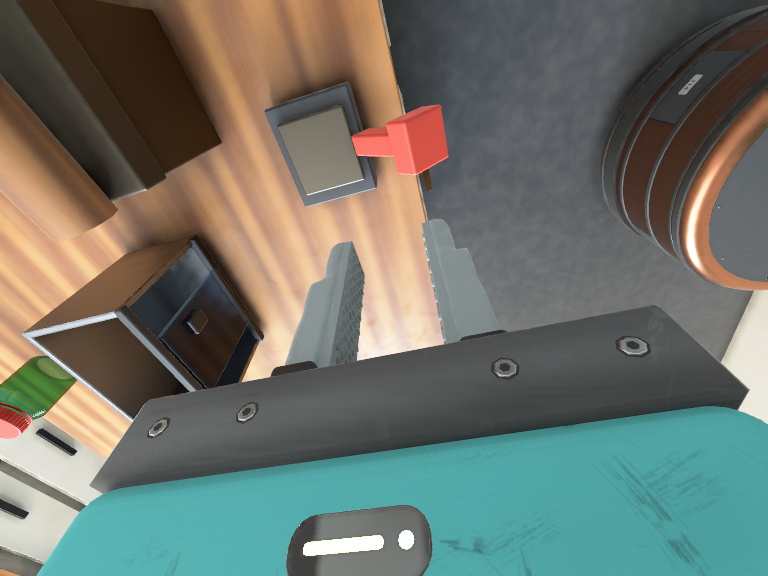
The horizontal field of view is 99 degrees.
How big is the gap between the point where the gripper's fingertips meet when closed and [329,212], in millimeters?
201

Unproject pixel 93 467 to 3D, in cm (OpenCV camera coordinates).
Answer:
(-144.4, 89.2, 163.7)

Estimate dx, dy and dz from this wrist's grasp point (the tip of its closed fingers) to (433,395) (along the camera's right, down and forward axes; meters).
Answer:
(0.005, 0.036, -0.094)

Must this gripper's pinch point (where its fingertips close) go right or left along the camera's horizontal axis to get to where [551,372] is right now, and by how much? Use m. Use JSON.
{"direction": "right", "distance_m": 0.024}

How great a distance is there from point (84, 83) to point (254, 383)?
206 millimetres

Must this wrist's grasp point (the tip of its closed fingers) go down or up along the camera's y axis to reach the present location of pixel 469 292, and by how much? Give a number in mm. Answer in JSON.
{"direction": "down", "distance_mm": 19}

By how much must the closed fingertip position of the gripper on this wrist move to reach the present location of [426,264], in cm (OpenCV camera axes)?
(4.4, -0.9, 21.8)

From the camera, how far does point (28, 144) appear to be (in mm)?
156

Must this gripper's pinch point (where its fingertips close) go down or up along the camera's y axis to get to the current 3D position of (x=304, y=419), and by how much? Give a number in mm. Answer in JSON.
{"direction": "down", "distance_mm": 42}

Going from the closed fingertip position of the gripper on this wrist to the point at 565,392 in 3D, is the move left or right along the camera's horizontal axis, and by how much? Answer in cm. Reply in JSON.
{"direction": "right", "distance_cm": 2.5}

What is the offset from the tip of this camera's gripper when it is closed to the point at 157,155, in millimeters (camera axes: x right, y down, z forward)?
(-152, -69, 64)

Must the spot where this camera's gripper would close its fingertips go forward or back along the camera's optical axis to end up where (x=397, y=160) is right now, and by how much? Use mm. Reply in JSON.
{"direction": "forward", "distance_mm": 69}

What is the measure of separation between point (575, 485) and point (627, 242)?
1511 millimetres

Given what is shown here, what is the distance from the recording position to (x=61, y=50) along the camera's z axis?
0.163 metres

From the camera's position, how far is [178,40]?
254 millimetres

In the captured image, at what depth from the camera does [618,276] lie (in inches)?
52.41

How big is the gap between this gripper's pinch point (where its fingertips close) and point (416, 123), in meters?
0.100

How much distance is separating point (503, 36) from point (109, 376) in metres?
1.116

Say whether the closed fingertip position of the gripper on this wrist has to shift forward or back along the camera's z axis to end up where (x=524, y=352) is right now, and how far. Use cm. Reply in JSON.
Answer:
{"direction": "back", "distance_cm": 9.2}

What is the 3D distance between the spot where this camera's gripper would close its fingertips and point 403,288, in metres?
0.239
